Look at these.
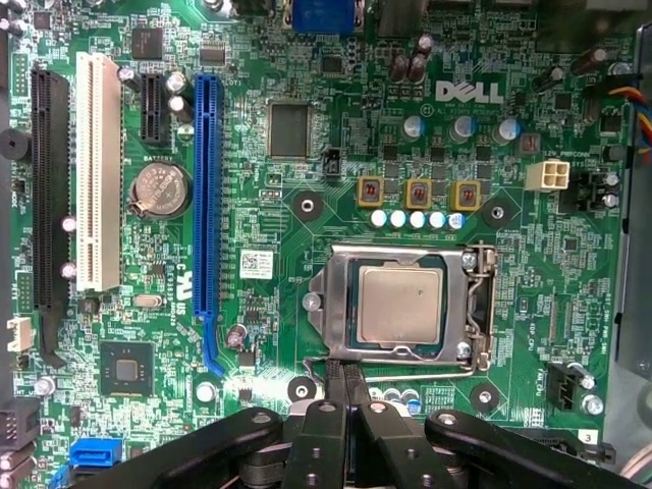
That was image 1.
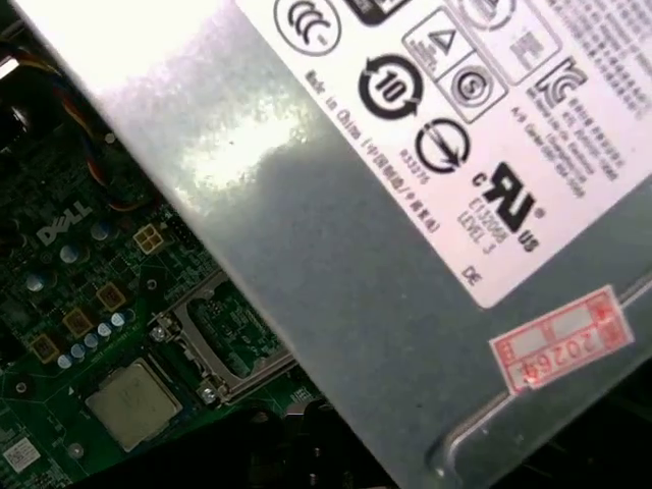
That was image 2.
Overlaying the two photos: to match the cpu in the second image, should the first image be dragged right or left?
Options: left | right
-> left
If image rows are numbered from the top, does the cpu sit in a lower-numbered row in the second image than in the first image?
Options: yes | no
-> no
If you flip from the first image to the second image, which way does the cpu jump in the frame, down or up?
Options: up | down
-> down
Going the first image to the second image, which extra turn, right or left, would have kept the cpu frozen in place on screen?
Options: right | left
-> left
